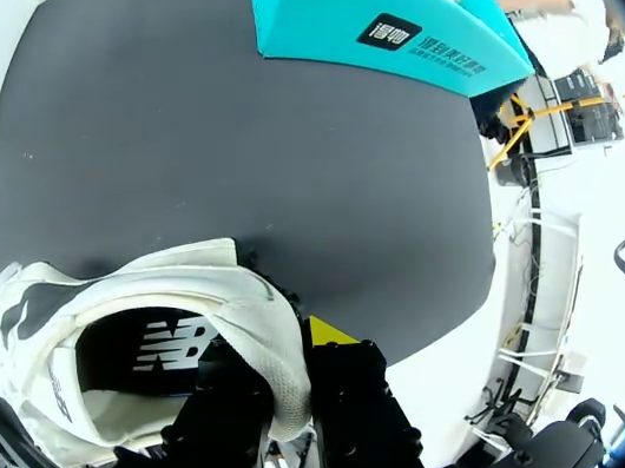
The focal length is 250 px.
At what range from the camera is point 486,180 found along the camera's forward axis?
1.223ft

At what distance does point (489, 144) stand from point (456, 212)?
1.937 metres

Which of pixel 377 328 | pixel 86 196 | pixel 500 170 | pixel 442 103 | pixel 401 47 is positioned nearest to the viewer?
pixel 86 196

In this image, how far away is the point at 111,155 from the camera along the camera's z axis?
0.177 m

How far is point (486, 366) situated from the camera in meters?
1.788

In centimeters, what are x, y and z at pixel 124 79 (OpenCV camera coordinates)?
(-19.8, -16.7, 17.1)

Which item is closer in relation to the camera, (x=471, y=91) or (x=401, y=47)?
(x=401, y=47)

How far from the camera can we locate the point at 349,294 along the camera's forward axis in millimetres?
275

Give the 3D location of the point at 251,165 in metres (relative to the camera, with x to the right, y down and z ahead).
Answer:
(-0.058, -0.066, 0.229)

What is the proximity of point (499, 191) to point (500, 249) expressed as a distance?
485 mm

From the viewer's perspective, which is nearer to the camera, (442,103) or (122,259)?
(122,259)

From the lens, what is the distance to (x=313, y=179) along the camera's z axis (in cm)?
25.2

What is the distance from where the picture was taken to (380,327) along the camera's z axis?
0.970 ft

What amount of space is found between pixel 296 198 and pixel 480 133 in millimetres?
2036

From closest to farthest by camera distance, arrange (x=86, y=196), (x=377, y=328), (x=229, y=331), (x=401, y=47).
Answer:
(x=229, y=331) < (x=86, y=196) < (x=401, y=47) < (x=377, y=328)

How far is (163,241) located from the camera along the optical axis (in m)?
0.203

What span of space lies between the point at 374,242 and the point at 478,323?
6.514ft

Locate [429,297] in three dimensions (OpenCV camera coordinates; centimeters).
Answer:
(17.1, 9.2, 32.6)

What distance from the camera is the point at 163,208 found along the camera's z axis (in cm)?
20.1

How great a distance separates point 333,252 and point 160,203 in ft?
0.592

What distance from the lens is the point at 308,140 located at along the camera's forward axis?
248 millimetres

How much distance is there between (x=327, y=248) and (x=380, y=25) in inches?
9.57

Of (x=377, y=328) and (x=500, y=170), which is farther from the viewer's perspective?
(x=500, y=170)
